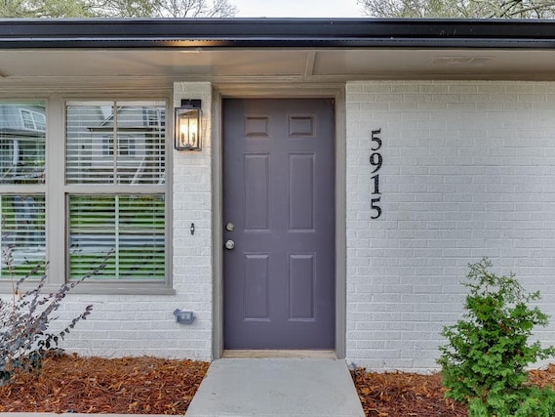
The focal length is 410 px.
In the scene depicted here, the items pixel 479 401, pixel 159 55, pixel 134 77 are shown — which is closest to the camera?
pixel 479 401

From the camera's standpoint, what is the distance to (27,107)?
3254 millimetres

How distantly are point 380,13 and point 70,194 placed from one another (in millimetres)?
5220

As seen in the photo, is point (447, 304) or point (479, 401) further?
point (447, 304)

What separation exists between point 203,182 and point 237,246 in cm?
58

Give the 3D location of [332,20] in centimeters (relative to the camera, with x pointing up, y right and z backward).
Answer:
(103, 30, -221)

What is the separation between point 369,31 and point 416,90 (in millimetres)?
1010

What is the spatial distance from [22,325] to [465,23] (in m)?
3.22

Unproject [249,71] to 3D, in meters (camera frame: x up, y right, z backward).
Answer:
(1.00, -0.21, -2.99)

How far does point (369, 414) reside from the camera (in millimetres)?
2451

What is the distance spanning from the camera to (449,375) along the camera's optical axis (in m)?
2.22

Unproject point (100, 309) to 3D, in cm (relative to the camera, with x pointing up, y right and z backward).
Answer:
(-78, -137, -317)

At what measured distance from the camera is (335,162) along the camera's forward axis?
10.5ft

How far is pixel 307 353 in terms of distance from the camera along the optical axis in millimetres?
3224

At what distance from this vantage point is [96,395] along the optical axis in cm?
260

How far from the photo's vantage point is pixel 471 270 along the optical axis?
304 cm

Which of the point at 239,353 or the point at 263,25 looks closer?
the point at 263,25

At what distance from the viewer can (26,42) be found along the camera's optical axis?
2.28 m

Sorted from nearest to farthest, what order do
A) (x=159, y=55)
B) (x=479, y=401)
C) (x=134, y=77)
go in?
(x=479, y=401) < (x=159, y=55) < (x=134, y=77)

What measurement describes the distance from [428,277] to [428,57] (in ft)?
5.18

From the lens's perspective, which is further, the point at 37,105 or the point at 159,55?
the point at 37,105

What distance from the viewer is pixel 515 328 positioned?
2.08 metres

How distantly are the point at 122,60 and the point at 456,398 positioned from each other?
9.45 feet
